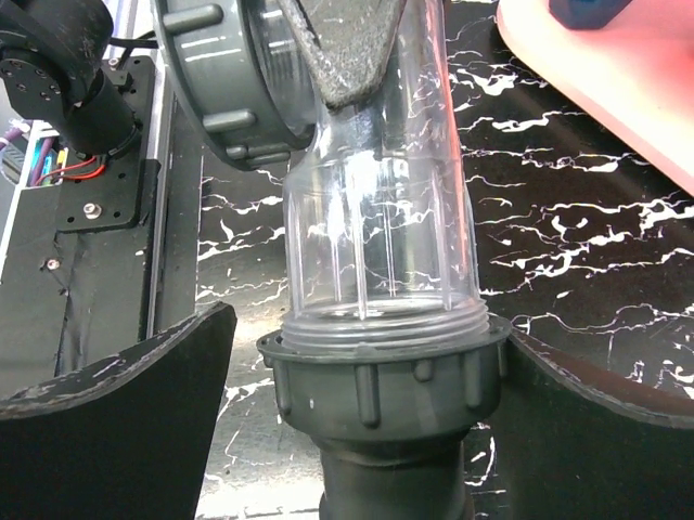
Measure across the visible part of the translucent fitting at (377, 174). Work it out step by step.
Physical span ≈ 4.5 cm
Endpoints: (287, 178), (461, 171)
Span in pixels = √((461 − 287)² + (178 − 171)²) = 174 px
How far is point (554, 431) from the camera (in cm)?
8.7
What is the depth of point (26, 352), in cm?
32.3
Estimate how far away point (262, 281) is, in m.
0.34
